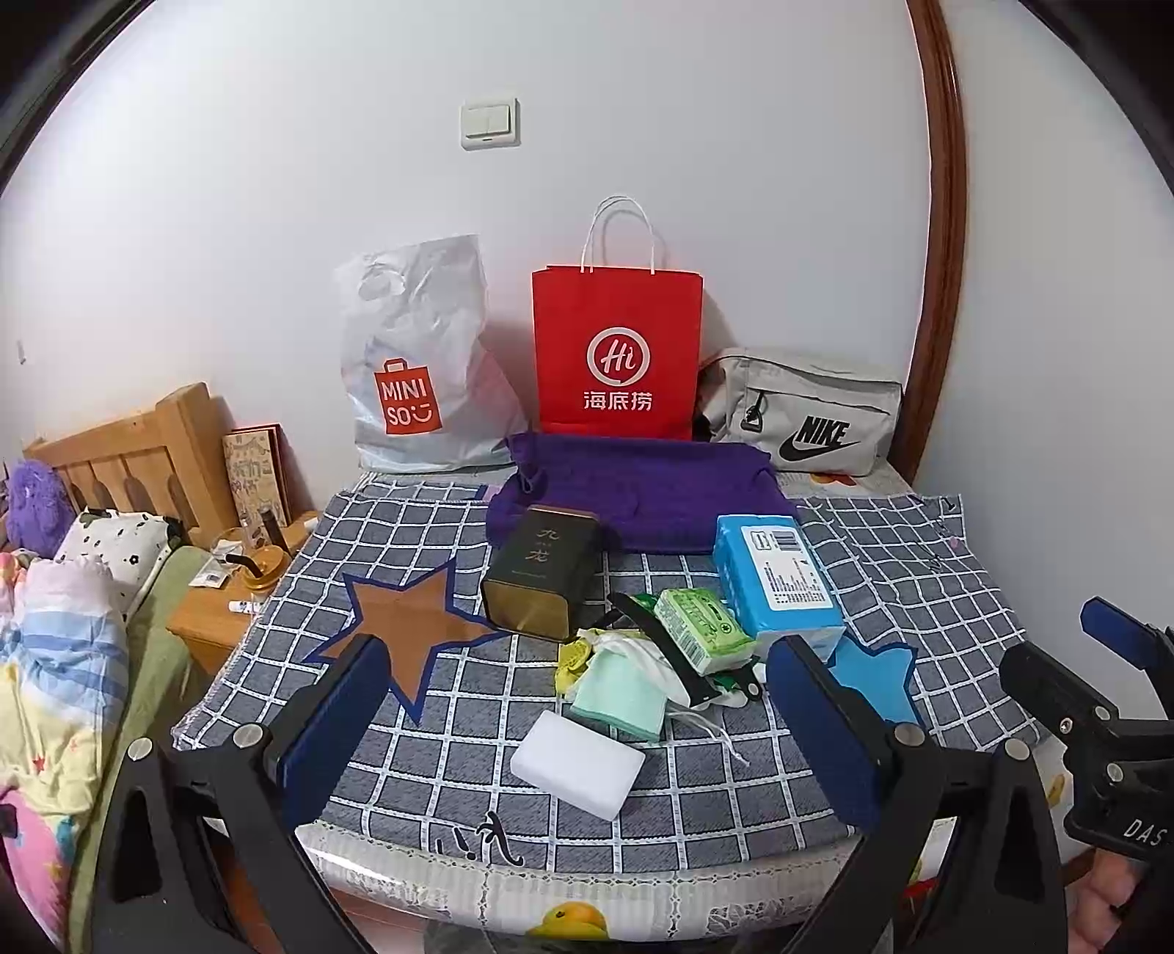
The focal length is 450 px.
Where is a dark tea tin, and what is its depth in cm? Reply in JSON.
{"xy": [544, 580], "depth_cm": 36.9}
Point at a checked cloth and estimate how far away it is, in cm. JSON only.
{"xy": [456, 742], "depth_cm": 30.4}
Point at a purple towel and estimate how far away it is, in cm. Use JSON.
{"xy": [639, 490], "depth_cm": 59.2}
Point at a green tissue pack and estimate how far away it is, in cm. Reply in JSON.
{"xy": [703, 630], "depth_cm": 31.2}
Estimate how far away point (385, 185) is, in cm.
53.4
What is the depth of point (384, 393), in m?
0.54
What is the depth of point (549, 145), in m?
0.51
